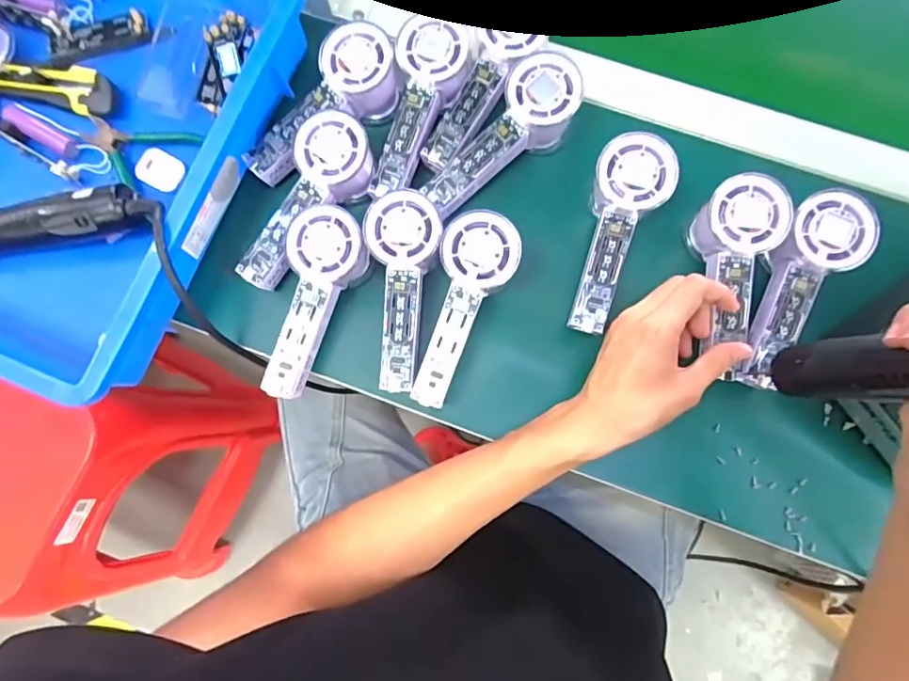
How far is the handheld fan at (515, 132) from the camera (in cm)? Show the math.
Opposite edges: (570, 57), (443, 220)
Actual size ≈ 16.8 cm
Size in the image = √((570 - 443)² + (220 - 57)²) = 207 px
Focal length ≈ 540 px
Distance from the camera = focal length · actual size / size in the image = 540 · 16.8 / 207 = 43.8 cm
